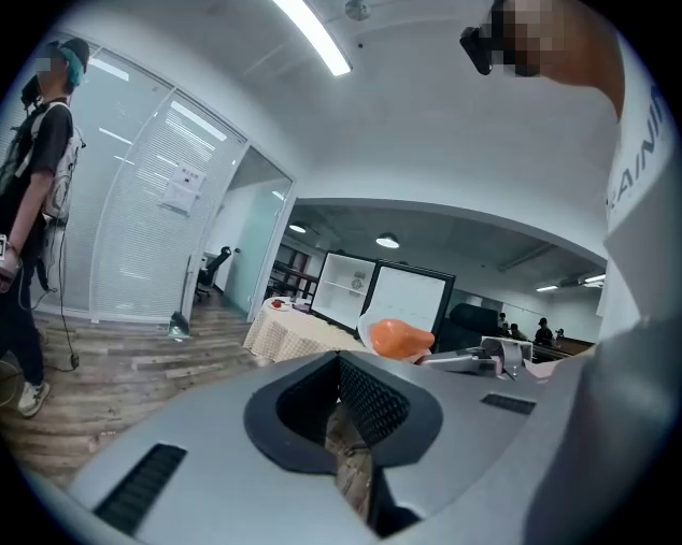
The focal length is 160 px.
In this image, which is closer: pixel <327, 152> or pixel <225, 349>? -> Pixel <225, 349>
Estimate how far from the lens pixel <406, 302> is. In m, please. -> 0.74 metres
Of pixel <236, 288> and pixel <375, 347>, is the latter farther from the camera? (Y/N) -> N
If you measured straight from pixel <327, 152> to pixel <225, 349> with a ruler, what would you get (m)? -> 3.08 metres
